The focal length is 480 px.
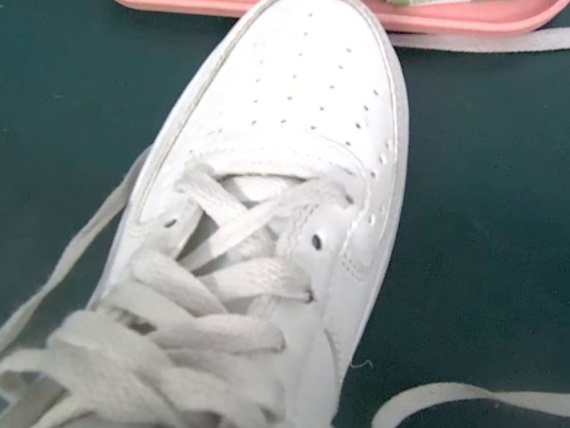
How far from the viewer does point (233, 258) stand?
0.436 ft

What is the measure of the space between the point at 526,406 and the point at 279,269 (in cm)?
11.2

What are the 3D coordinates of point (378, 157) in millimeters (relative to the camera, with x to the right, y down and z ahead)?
(31, -18, 164)

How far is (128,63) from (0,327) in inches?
4.98

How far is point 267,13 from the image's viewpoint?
0.610ft

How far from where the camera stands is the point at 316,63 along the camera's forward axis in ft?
0.562

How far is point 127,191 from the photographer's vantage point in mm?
211

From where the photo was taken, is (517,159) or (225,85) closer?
(225,85)

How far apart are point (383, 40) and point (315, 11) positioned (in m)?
0.027

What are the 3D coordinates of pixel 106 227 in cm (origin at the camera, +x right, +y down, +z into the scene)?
(-7.9, 0.6, 20.8)

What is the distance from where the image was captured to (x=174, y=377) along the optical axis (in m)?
0.092

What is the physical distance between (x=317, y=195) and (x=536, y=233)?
0.099m

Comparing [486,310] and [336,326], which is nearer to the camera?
[336,326]

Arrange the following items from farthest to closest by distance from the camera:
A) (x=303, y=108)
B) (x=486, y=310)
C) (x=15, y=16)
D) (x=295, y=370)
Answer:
(x=15, y=16) > (x=486, y=310) > (x=303, y=108) > (x=295, y=370)

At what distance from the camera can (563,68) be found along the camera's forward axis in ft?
0.674

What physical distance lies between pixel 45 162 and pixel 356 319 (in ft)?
0.530

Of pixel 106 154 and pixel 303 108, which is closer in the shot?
pixel 303 108

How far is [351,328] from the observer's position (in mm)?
145

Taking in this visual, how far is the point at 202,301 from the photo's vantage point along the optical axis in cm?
11.7

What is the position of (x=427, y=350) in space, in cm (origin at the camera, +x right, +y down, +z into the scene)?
(5.4, 4.9, 18.3)

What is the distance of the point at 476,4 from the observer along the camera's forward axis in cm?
20.0

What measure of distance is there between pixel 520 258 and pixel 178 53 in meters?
0.171

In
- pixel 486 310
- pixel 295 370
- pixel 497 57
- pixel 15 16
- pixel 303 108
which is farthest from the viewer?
pixel 15 16
